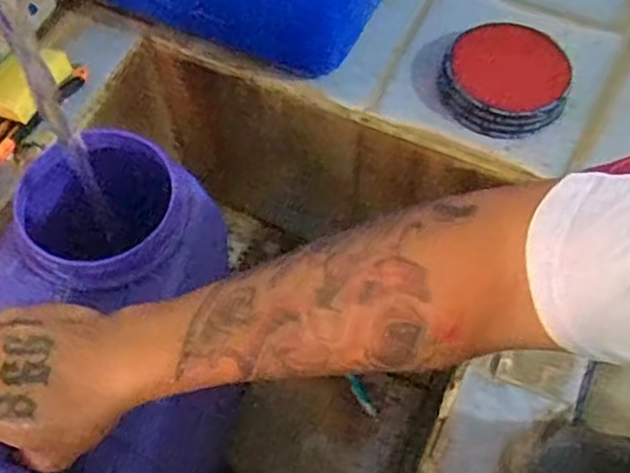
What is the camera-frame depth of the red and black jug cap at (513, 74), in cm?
69.6
